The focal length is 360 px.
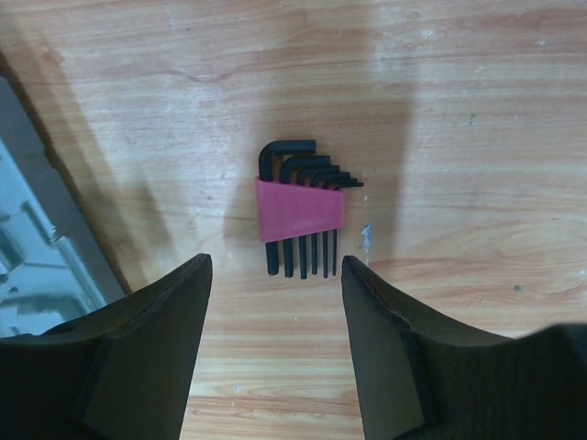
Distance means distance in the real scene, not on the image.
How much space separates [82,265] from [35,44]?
85 mm

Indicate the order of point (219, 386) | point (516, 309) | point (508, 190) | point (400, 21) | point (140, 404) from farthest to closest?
point (219, 386), point (516, 309), point (508, 190), point (400, 21), point (140, 404)

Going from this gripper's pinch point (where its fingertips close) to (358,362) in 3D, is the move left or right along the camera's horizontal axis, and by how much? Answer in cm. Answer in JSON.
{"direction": "right", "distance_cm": 2.8}

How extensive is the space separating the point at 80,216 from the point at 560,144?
7.66 inches

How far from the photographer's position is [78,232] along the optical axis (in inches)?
5.97

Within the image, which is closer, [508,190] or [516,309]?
[508,190]

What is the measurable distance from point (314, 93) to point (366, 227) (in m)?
0.059

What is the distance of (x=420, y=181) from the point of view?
141 mm

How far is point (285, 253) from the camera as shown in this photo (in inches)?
6.22

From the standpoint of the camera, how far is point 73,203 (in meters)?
0.153

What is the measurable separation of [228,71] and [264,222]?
0.197 ft

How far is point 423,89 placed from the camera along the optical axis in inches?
4.94

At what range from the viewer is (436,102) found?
0.417 feet

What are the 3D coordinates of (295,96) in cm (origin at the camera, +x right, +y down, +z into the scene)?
(0.2, -4.5, 13.1)

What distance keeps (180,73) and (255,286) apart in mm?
99

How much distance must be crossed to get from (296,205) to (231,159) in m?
0.033

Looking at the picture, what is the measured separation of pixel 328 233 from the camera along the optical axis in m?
0.153

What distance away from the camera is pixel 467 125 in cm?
12.9

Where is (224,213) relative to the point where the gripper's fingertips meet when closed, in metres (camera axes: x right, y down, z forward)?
(-0.023, -0.021, 0.008)

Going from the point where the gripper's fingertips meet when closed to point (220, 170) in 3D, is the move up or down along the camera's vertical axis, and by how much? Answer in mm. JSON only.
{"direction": "up", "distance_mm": 39}

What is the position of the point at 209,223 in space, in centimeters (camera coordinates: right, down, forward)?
(-3.6, 0.3, 16.0)

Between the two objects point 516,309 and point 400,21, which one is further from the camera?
point 516,309

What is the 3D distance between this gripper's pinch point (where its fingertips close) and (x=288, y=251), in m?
0.011

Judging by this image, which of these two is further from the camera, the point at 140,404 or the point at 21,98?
the point at 21,98

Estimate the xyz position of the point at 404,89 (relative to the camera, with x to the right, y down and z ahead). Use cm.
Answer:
(4.0, -4.6, 12.6)

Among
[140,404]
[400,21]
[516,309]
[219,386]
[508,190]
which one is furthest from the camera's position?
[219,386]

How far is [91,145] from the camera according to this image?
149mm
